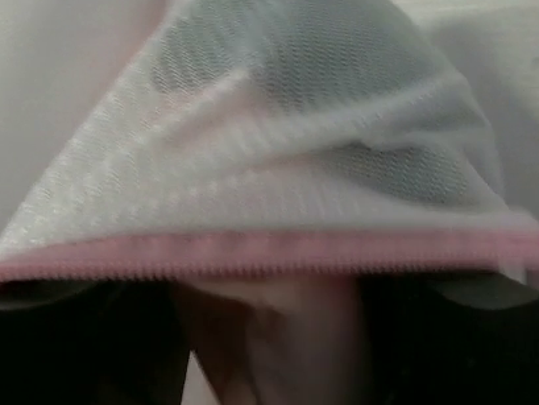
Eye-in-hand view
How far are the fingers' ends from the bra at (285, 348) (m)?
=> 0.062
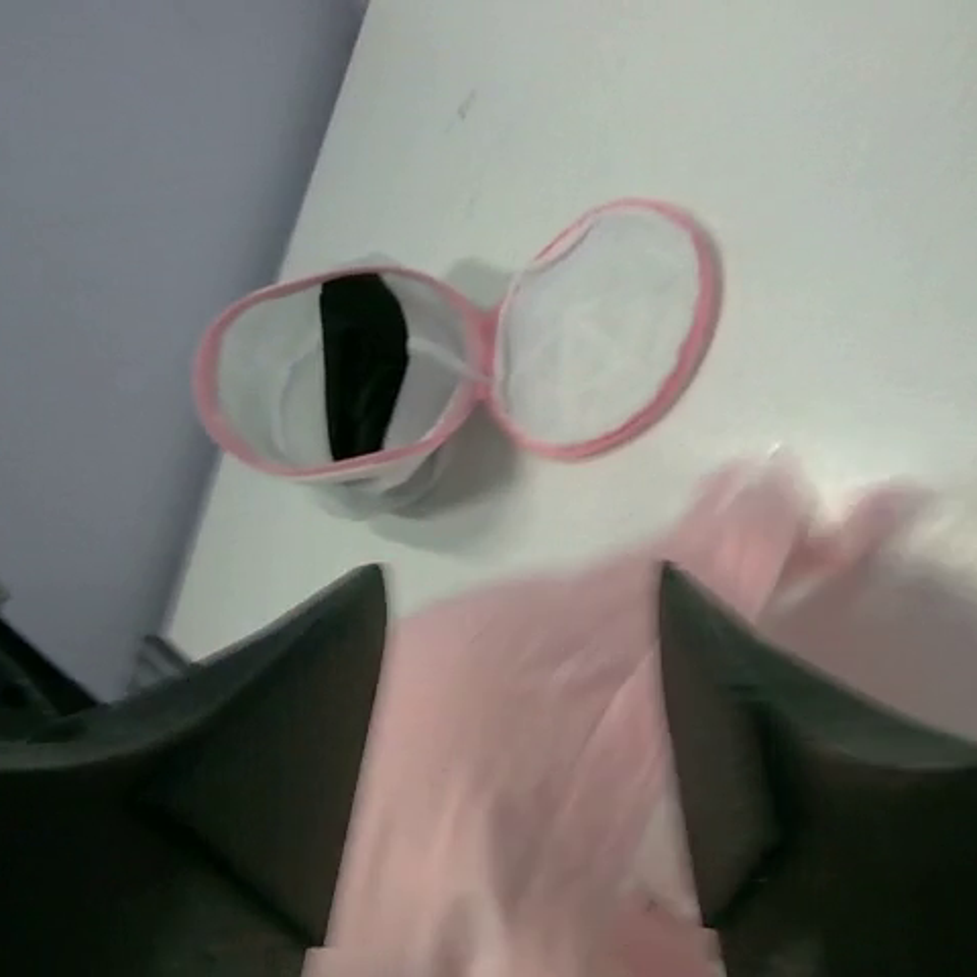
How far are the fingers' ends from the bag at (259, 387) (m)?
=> 0.407
